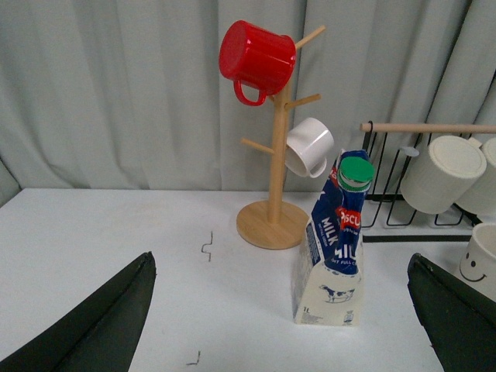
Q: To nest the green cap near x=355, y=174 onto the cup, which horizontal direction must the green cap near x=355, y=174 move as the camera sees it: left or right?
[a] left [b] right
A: a
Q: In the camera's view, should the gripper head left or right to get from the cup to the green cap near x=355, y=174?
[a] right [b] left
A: a
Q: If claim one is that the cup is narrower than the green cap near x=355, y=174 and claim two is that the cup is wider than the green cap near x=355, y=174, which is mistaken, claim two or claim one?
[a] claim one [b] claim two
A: a
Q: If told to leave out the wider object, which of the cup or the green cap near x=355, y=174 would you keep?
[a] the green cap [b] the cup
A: a
